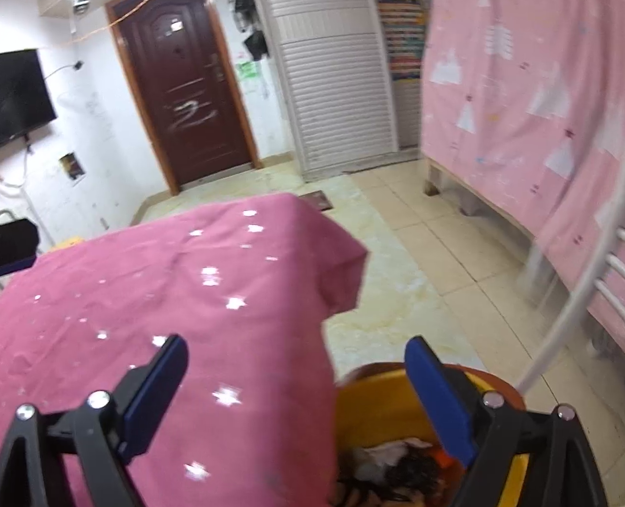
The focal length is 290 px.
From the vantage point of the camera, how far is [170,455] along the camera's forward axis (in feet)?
0.386

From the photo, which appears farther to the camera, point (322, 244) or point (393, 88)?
point (393, 88)

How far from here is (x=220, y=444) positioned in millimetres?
123

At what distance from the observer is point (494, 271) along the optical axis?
1.134 metres

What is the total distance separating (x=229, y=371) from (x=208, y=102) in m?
2.589

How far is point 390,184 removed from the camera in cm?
189.0

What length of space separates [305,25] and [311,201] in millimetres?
1189

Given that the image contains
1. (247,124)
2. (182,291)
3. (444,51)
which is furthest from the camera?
(247,124)

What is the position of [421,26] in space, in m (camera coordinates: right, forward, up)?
(0.828, 1.566, 1.670)

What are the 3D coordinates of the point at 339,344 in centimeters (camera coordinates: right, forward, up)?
(10.1, 102.7, -33.0)

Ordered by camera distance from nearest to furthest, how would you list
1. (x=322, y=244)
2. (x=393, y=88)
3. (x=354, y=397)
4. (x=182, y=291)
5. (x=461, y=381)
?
(x=461, y=381)
(x=182, y=291)
(x=354, y=397)
(x=322, y=244)
(x=393, y=88)

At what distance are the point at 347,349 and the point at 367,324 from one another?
132 millimetres

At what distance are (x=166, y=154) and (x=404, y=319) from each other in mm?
2396

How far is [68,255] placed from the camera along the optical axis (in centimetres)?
33.9

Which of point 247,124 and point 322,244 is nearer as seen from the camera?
point 322,244

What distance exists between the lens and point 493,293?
3.424ft

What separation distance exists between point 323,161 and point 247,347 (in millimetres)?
2024

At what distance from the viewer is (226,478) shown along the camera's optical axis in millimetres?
108

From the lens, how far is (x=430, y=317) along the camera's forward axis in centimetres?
103.8

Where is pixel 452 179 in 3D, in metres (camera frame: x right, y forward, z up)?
(0.780, 1.472, 0.414)

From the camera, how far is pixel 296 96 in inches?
68.15

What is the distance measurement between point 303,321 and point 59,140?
2.079 meters

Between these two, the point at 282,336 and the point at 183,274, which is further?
the point at 183,274
